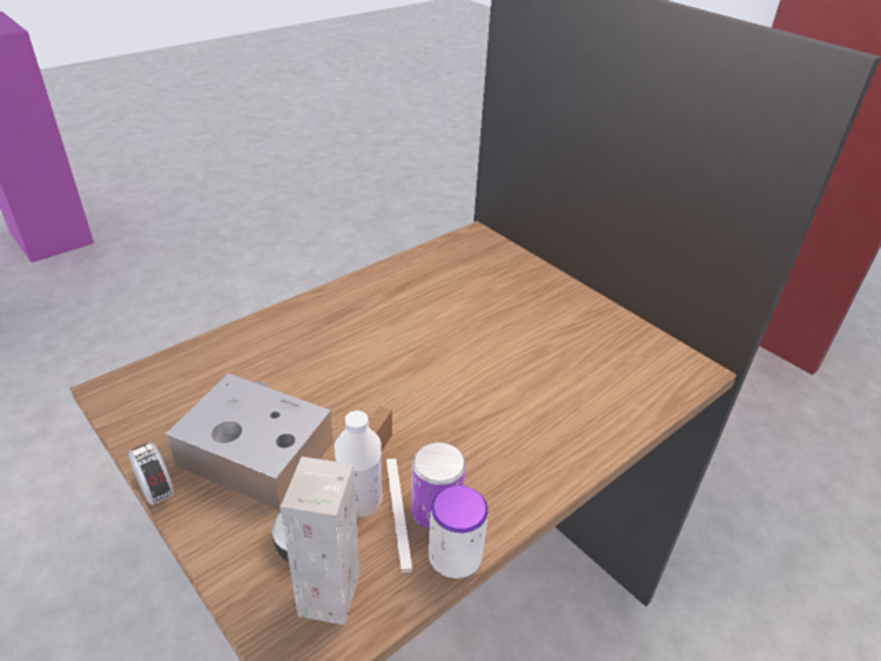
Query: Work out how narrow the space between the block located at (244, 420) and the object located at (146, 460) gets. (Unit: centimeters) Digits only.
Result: 2.1
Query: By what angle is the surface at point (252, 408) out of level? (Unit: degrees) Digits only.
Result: 0
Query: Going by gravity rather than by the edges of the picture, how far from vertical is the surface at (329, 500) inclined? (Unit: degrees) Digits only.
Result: 90
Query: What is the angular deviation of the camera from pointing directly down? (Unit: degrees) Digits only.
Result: 51
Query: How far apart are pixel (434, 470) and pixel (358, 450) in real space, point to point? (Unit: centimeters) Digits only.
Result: 10.5
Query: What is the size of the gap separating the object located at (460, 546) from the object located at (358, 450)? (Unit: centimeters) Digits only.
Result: 9.9
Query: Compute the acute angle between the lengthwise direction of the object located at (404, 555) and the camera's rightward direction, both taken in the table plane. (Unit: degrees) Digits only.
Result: 81
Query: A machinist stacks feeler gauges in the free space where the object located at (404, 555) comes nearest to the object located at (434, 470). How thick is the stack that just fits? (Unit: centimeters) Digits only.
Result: 1.2
